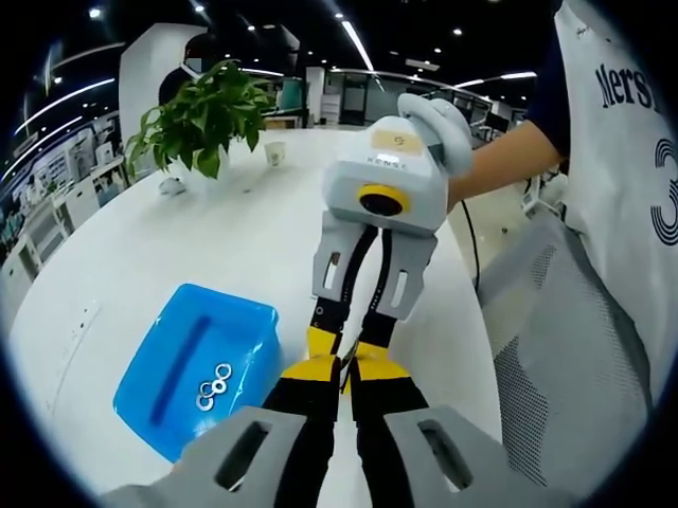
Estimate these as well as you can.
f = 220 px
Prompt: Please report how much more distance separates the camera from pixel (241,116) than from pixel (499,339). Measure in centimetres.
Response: ~14.6 centimeters

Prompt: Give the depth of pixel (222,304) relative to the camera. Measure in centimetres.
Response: ~19.9 centimeters

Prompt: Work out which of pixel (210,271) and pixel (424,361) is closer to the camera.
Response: Pixel (424,361)

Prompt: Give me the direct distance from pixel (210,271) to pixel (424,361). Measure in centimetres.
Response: ~30.6 centimeters

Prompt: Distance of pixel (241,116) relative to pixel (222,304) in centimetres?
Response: ~40.4 centimeters

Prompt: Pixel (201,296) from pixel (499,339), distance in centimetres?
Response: ~37.0 centimeters

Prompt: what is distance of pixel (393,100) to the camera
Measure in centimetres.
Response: ~475.3 centimeters

